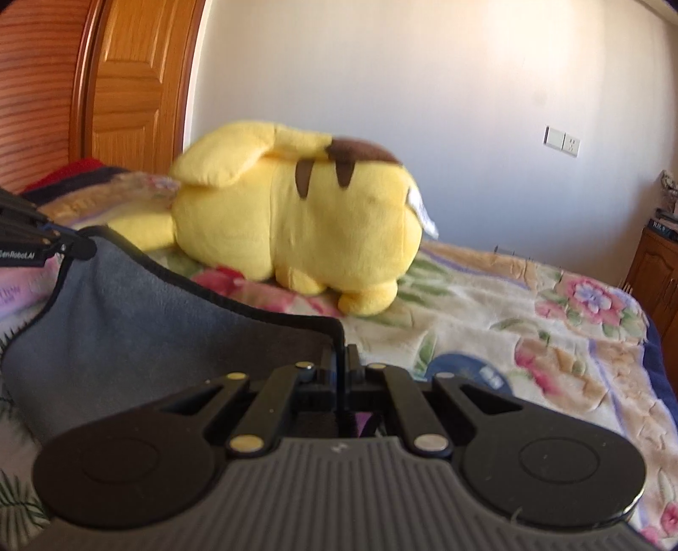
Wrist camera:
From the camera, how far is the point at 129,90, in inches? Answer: 41.4 inches.
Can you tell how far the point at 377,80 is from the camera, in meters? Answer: 1.180 meters.
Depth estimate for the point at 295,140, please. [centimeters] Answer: 39.8 centimeters.
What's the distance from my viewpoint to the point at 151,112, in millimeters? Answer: 1252 millimeters.
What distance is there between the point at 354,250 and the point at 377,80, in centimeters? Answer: 116.3 centimeters.
